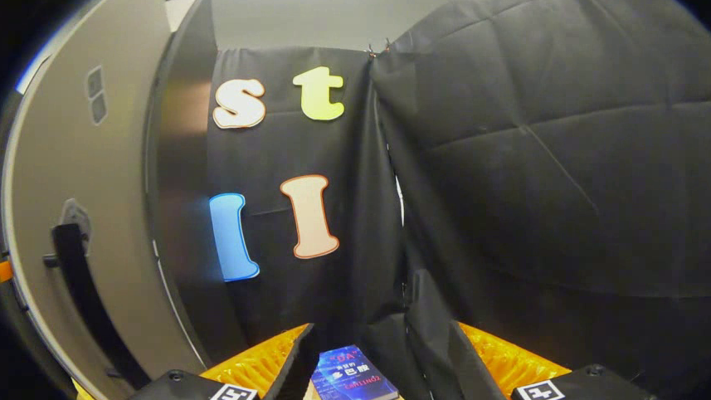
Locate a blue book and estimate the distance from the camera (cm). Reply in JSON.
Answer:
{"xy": [353, 380], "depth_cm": 49.2}

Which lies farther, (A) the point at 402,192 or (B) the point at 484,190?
(A) the point at 402,192

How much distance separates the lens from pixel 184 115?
0.364 metres

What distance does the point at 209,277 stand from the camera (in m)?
0.433

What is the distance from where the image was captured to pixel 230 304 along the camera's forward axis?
0.536 m

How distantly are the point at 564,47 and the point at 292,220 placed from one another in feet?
2.951

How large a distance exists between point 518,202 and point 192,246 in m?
0.611

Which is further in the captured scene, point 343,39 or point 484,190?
point 343,39

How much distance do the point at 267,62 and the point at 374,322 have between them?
3.880 ft

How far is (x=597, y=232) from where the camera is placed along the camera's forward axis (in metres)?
0.311

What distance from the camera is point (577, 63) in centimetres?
29.4

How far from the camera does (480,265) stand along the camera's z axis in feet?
2.003

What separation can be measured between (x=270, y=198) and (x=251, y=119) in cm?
30.6

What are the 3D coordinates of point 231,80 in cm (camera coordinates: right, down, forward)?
(-44.2, -47.6, 77.7)

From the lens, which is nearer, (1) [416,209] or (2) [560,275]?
(2) [560,275]

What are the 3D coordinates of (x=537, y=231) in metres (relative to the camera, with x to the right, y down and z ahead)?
(0.356, 0.065, 0.435)

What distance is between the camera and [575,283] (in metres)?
0.354

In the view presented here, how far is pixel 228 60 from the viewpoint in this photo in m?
0.774
